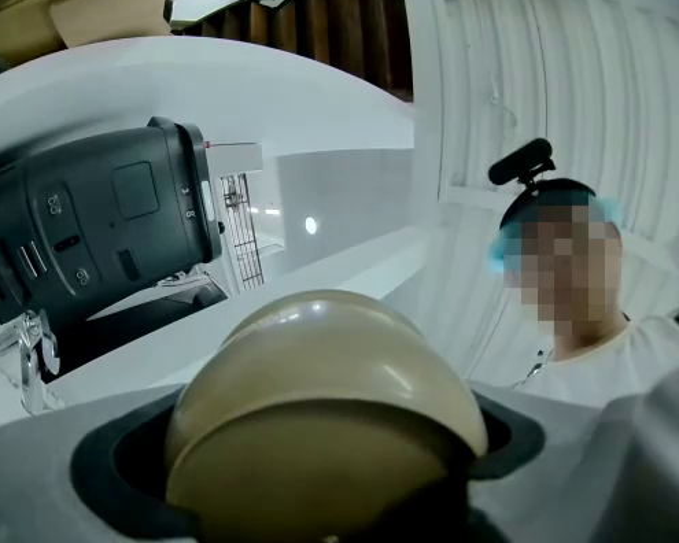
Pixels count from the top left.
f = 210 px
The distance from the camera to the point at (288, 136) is 170 cm.
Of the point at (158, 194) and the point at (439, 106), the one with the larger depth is the point at (439, 106).
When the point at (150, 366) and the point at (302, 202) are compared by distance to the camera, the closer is the point at (150, 366).
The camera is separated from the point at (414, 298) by 197 cm.
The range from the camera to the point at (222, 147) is 157 cm.
